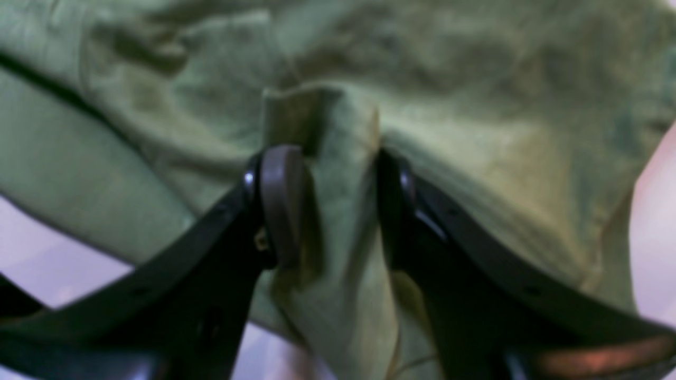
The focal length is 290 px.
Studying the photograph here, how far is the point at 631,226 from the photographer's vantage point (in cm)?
14.2

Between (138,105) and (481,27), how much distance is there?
142 millimetres

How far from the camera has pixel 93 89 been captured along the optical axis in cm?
12.4

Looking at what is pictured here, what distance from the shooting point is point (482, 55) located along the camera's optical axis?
10.7cm

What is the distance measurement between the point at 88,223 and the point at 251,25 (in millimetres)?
113

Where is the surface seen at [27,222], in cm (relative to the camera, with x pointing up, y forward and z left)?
(-1.5, 14.2, 15.1)

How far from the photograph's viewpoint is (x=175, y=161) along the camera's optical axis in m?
0.125

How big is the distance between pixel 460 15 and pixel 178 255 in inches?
4.68

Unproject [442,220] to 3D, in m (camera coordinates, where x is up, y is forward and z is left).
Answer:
(-0.007, 0.075, -0.027)

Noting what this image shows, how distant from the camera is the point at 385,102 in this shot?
117 millimetres

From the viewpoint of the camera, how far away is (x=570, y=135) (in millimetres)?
108

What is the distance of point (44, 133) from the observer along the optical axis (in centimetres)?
13.6

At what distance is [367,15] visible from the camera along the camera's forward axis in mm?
110

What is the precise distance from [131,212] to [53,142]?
52 mm

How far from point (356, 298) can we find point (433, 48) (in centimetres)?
9.7

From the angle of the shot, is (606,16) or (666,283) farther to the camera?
(666,283)

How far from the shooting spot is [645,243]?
0.141 metres

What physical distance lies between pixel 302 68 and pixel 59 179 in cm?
12.3

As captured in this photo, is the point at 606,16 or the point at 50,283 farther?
the point at 50,283

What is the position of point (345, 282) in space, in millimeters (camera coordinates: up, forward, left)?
(-32, 104, -3)

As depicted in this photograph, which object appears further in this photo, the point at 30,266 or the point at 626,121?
the point at 30,266
